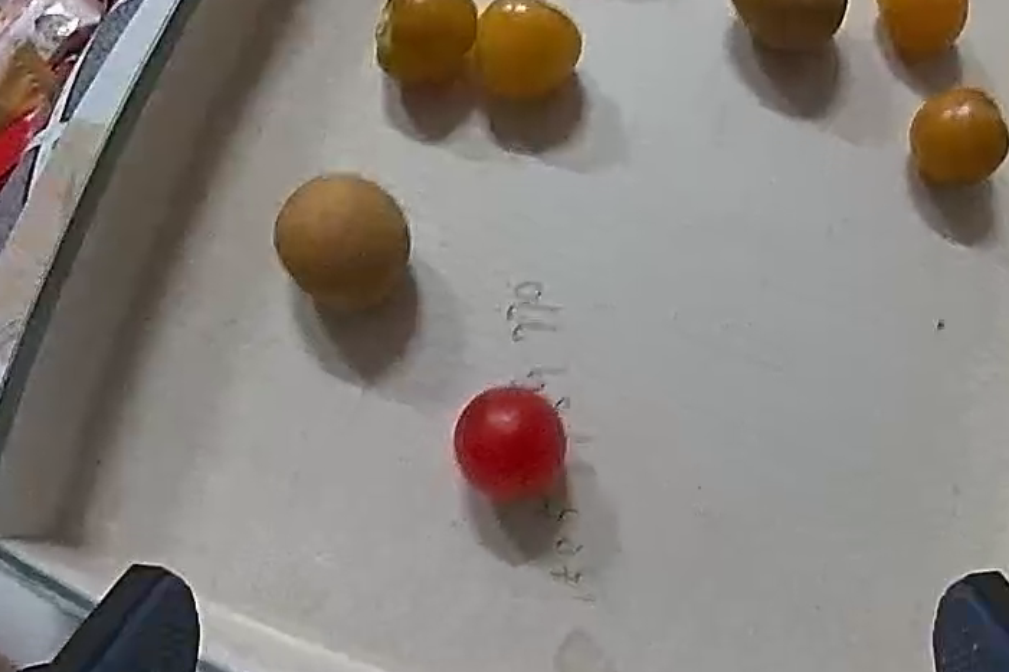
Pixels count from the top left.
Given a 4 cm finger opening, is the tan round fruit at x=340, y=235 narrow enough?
yes
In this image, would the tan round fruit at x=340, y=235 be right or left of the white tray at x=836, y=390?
left
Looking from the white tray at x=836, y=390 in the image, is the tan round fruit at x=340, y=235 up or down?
up
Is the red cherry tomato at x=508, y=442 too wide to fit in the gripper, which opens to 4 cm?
no
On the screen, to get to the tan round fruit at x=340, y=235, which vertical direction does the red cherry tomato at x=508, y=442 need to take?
up
